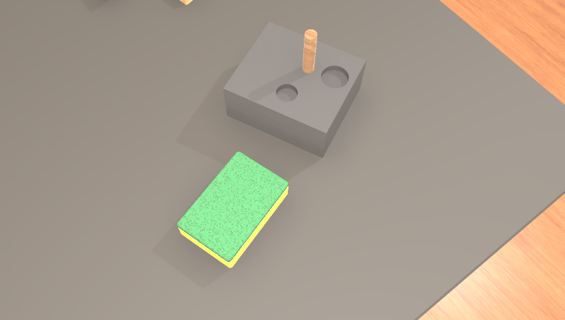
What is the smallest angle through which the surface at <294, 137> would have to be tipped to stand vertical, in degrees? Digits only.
0
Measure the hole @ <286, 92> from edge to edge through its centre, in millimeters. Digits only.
22
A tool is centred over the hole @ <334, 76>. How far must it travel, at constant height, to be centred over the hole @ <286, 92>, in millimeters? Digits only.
53
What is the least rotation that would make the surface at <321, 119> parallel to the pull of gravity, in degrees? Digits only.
90
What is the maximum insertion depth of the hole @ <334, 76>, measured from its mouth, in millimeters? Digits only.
7
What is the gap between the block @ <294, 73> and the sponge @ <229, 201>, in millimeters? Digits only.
44
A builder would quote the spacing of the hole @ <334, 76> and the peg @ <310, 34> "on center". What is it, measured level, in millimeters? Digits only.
29
